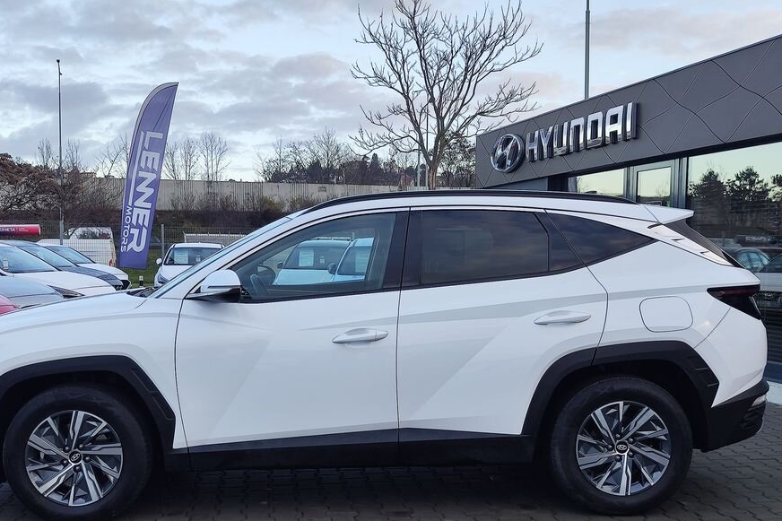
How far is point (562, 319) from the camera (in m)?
2.917
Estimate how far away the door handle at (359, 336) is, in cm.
289.5
